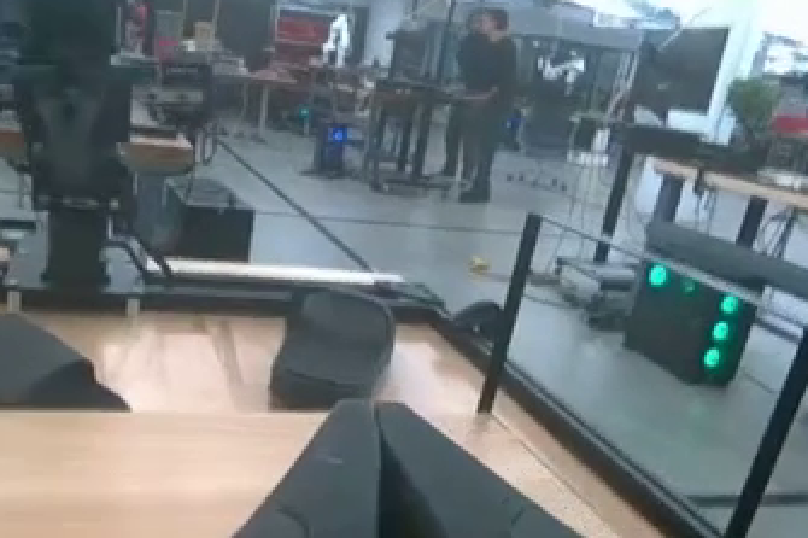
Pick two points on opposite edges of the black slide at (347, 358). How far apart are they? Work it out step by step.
Real size ≈ 8.5 cm
Edge pixels: (286, 339), (385, 370)
Size in the image = √((385 − 286)² + (370 − 339)²) = 104 px
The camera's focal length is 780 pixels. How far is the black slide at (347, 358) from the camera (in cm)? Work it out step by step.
Distance from the camera = focal length × real size / size in the image = 780 × 8.5 / 104 = 63.8 cm
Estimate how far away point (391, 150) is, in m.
4.427
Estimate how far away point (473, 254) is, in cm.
446.7
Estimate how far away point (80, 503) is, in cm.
35.6
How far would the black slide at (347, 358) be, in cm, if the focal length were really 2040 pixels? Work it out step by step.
Distance from the camera = focal length × real size / size in the image = 2040 × 8.5 / 104 = 166.7 cm
